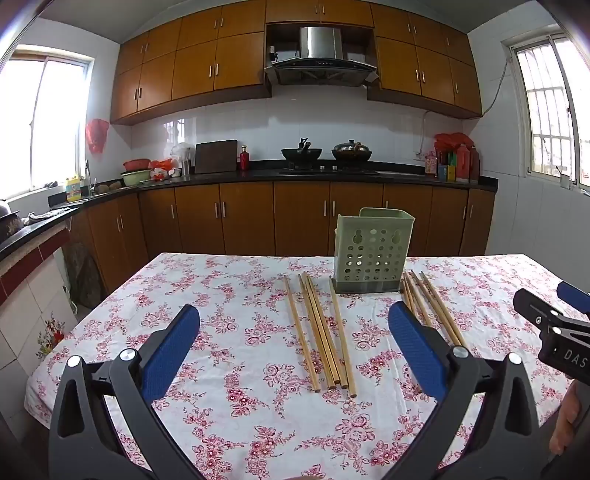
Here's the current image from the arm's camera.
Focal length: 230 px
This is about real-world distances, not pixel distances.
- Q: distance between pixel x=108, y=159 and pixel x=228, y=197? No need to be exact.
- 1.5m.
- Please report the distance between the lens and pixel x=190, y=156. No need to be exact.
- 1.9m.
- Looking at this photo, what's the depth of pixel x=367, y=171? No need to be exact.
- 1.7m.
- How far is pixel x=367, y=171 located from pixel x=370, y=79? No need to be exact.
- 0.8m.
